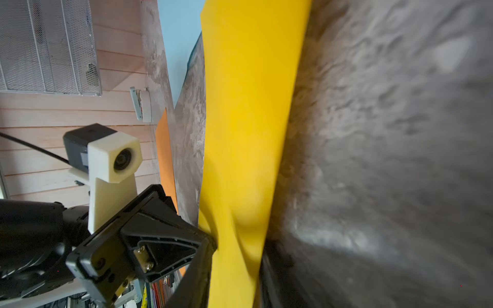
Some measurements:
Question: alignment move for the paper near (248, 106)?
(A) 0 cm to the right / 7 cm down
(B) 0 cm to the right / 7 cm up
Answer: (B)

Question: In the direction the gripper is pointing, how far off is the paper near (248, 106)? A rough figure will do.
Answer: 2 cm

